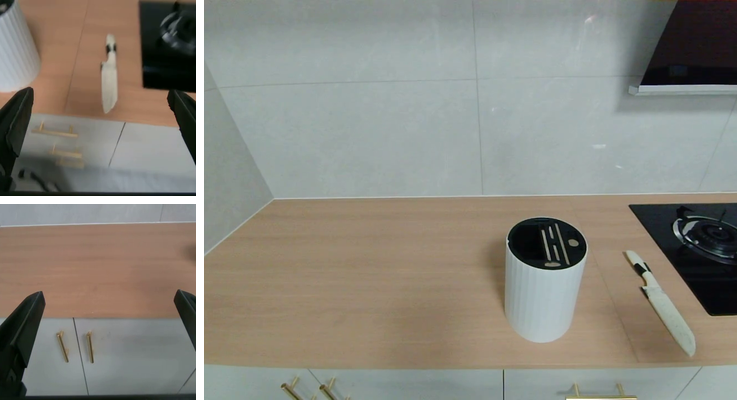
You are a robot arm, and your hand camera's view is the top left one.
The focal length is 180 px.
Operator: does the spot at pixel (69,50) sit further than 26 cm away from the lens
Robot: Yes.
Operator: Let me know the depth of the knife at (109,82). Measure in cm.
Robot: 47.6
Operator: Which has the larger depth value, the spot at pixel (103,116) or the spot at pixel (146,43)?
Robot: spot at pixel (146,43)
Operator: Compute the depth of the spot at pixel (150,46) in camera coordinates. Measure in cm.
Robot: 55.8
